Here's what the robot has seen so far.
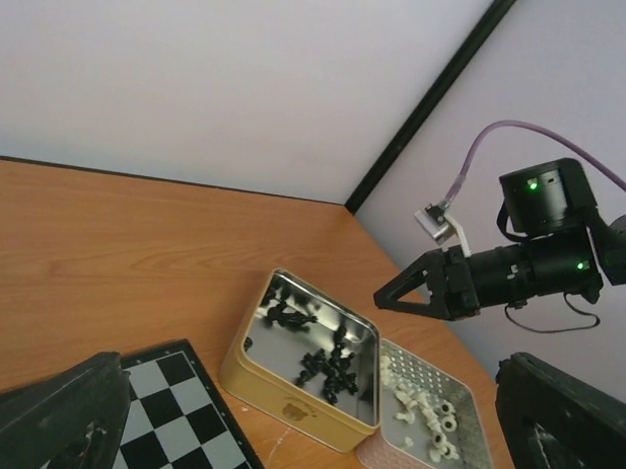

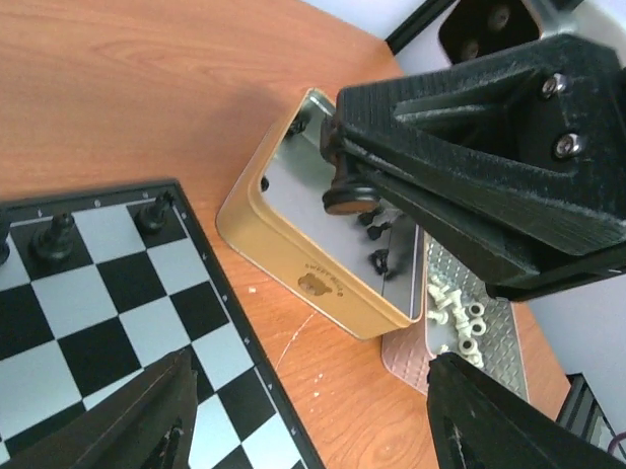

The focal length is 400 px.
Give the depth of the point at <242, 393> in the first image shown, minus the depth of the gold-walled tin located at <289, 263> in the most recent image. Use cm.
12.3 centimetres
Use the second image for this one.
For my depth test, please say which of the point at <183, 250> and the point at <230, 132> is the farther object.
the point at <230, 132>
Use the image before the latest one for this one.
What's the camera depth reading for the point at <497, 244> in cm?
83.2 centimetres
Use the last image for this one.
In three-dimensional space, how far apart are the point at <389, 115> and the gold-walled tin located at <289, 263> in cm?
20.9 centimetres
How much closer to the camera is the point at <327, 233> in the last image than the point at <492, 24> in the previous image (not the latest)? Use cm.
45.4 centimetres
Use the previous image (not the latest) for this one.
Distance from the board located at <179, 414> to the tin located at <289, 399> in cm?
11.5 centimetres
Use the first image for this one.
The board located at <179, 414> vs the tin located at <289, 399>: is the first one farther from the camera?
no
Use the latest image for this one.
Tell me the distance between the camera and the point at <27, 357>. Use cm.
17.8 centimetres
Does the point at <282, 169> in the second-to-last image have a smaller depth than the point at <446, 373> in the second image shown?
no
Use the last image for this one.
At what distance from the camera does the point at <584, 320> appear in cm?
66.9 centimetres
